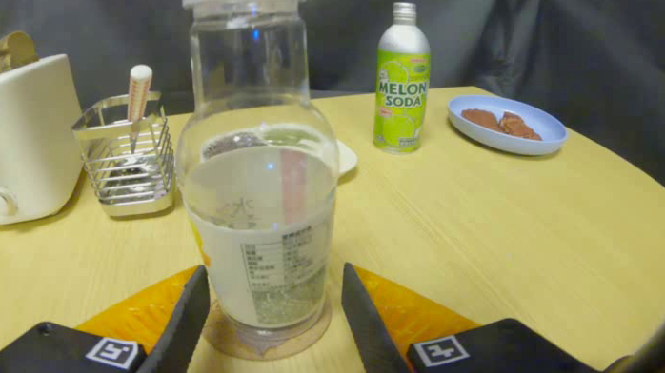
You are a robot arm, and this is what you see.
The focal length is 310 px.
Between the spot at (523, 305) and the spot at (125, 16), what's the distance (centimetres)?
80.5 cm
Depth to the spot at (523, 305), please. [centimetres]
18.4 cm
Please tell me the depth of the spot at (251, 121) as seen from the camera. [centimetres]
8.6 cm
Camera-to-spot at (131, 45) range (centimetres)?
49.3 cm
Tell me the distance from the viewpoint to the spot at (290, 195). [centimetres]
9.5 cm
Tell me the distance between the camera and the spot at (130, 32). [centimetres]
47.5 cm
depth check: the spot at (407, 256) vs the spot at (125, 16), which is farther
The spot at (125, 16)
